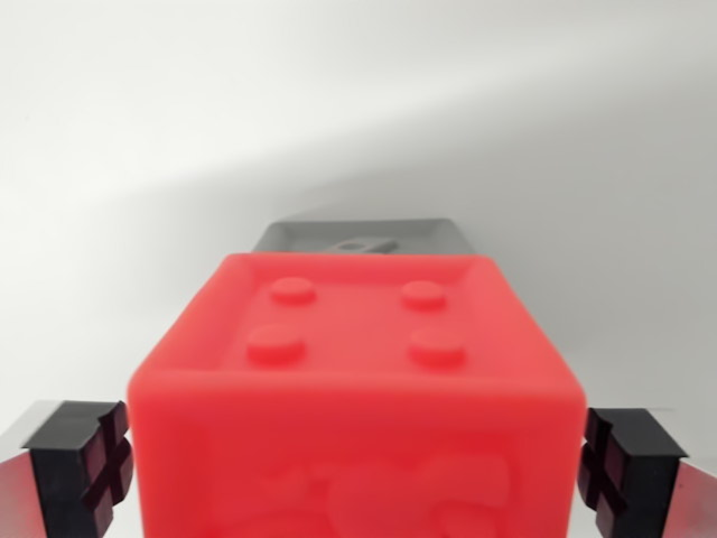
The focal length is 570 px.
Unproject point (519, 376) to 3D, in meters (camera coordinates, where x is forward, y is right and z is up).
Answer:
(0.070, 0.019, -0.013)

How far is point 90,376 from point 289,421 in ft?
0.44

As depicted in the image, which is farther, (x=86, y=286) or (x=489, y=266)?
(x=86, y=286)

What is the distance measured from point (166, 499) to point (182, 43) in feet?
0.40

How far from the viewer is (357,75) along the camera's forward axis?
5.98 inches

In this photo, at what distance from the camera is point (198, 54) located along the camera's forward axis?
151 millimetres

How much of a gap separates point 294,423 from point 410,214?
10.3cm

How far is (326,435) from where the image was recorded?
0.07 meters

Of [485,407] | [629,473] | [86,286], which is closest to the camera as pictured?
[485,407]

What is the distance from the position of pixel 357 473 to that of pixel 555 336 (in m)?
0.12

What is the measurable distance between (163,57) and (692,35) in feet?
0.46

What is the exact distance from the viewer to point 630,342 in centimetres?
17.4

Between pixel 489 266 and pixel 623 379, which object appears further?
pixel 623 379

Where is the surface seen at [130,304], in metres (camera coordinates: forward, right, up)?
(0.171, -0.071, -0.010)

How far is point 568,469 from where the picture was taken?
0.229 feet

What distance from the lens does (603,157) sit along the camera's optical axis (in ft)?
0.52

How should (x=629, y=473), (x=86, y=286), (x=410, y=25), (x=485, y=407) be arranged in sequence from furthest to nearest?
(x=86, y=286)
(x=410, y=25)
(x=629, y=473)
(x=485, y=407)

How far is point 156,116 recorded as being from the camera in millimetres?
155

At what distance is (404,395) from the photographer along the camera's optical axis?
68mm

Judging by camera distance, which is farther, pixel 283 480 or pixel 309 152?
pixel 309 152

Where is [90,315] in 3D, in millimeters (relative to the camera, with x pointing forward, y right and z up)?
(172, -83, -13)

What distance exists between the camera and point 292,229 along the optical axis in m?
0.16

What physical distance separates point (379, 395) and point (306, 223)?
10.2 cm
